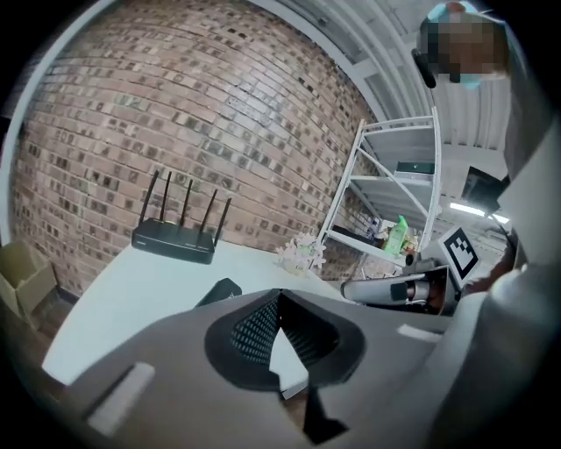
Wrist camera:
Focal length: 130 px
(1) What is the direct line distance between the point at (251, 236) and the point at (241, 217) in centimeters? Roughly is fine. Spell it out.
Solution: Twelve centimetres.
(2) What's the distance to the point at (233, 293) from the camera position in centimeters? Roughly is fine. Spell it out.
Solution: Twenty-four centimetres.
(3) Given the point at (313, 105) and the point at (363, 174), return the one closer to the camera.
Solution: The point at (313, 105).
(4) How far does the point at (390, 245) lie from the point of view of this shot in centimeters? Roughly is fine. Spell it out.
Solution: Sixty centimetres.
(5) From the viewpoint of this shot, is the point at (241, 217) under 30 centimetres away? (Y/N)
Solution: N.
